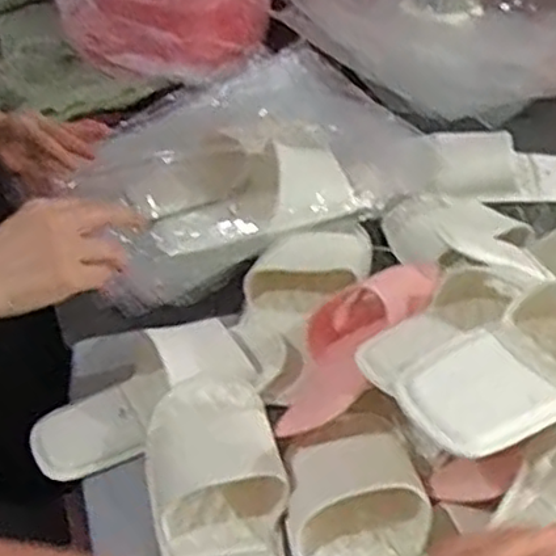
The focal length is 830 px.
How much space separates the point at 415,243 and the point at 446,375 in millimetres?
340

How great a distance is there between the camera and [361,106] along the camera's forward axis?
1.028m

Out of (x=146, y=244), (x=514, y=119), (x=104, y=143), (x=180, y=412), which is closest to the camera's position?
(x=180, y=412)

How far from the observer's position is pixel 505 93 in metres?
1.076

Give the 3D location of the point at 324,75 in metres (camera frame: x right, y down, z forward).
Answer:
(0.057, -0.254, 1.060)

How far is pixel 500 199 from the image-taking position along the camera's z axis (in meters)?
0.947

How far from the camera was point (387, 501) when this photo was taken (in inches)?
22.59

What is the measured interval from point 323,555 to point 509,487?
131 mm

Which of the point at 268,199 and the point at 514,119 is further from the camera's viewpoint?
the point at 514,119

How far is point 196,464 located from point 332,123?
533 mm

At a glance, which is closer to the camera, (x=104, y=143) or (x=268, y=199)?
(x=268, y=199)

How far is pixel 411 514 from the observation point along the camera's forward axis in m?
0.576

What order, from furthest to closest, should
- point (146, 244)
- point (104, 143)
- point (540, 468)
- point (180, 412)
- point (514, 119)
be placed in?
point (514, 119), point (104, 143), point (146, 244), point (180, 412), point (540, 468)

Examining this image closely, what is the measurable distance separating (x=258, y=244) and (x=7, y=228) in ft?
0.882

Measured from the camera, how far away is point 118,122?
1071 mm

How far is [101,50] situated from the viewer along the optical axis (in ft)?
3.599

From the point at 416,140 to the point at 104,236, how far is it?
44.9 cm

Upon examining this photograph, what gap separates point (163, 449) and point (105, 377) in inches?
5.27

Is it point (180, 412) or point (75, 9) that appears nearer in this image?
point (180, 412)

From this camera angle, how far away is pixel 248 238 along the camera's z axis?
82.9 cm

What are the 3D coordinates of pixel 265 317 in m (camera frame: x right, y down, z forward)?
(-0.013, 0.038, 0.793)

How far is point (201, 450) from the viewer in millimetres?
609

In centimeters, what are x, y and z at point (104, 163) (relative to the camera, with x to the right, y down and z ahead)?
(-20.2, -13.3, 95.0)
